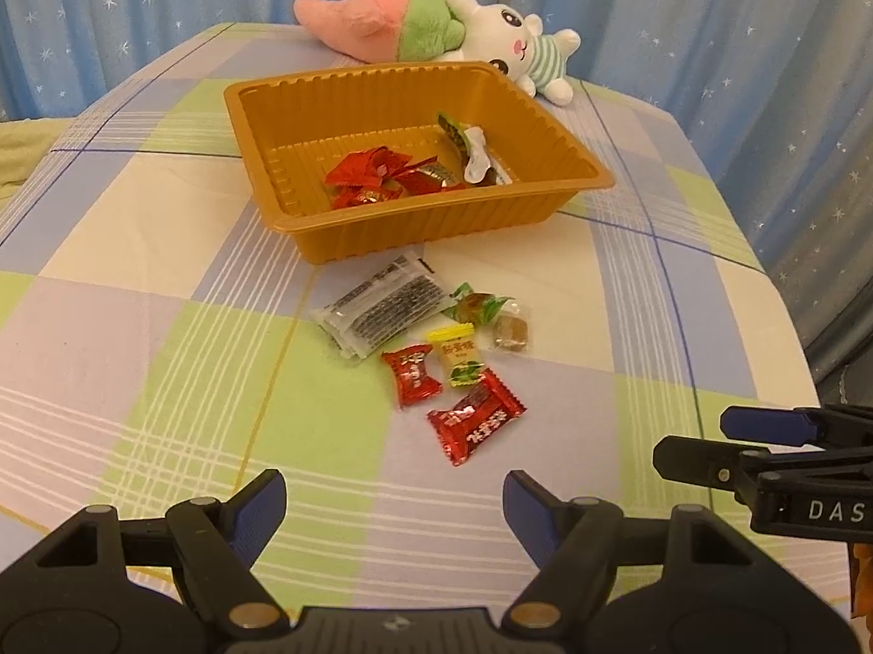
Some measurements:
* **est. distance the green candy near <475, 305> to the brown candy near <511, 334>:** 2.9 centimeters
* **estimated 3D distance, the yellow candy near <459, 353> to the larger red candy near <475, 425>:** 4.9 centimeters
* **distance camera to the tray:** 34.5 centimeters
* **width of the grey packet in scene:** 4.0 centimeters
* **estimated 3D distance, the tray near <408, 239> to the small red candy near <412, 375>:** 12.4 centimeters
